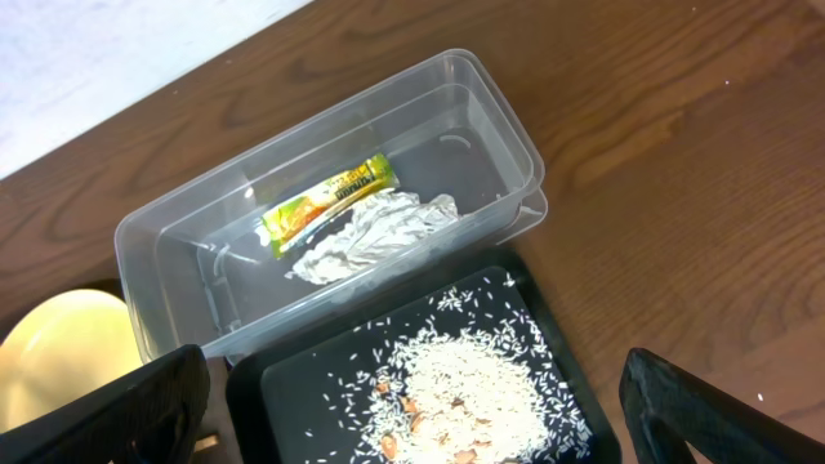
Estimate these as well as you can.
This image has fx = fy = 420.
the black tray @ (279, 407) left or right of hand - Left
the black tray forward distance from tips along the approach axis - 199 mm
